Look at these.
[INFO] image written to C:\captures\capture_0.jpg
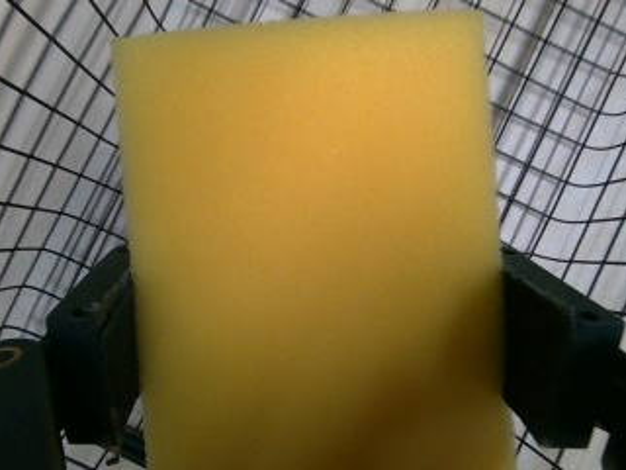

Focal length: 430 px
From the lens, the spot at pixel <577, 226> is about 5.8 in away.
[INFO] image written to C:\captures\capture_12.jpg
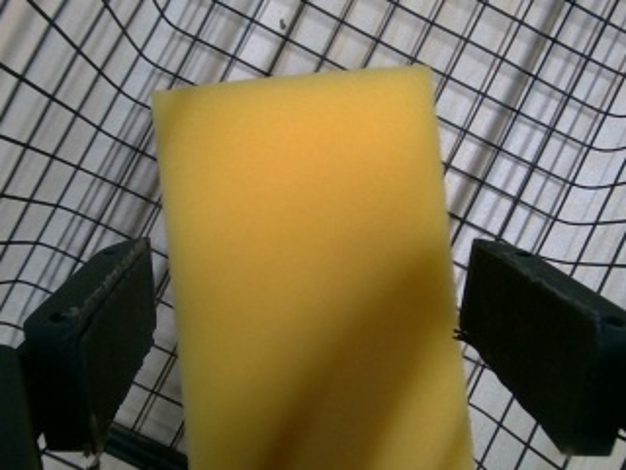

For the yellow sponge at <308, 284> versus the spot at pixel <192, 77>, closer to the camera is the yellow sponge at <308, 284>.
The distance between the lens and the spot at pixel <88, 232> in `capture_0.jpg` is 5.1 in.
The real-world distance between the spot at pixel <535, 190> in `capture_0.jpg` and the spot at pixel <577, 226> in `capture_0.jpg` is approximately 0.7 in.
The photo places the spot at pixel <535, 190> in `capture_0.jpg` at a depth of 5.8 in.
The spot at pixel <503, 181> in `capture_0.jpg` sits 5.7 in from the camera.
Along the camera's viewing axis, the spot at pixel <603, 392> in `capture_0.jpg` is 2.8 in out.
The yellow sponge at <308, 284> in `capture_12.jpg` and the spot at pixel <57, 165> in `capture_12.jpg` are 3.5 in apart.
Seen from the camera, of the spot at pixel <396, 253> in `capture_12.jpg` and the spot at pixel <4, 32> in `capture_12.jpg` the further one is the spot at pixel <4, 32> in `capture_12.jpg`.
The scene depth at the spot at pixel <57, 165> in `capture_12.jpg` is 4.9 in.
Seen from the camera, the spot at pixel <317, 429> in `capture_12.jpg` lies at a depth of 3.9 in.
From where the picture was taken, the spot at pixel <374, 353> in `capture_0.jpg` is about 3.0 in away.
